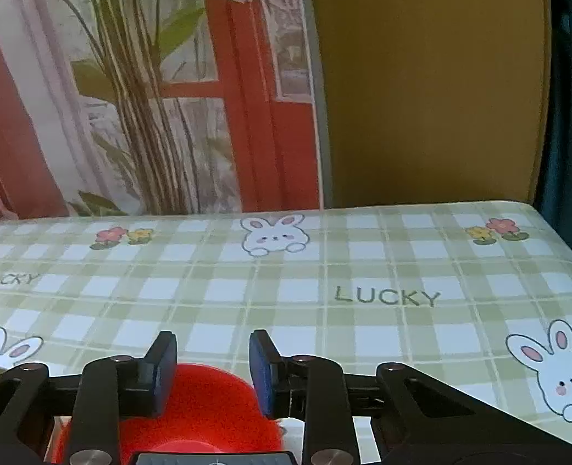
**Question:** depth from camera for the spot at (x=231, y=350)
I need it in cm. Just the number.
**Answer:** 31

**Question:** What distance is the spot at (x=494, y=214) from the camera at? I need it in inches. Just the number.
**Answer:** 18

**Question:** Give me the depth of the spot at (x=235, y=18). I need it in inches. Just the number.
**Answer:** 16

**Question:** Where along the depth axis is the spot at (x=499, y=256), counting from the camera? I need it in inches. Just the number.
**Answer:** 15

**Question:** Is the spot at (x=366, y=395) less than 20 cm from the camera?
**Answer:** yes

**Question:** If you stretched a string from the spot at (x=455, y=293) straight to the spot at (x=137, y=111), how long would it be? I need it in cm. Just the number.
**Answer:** 42

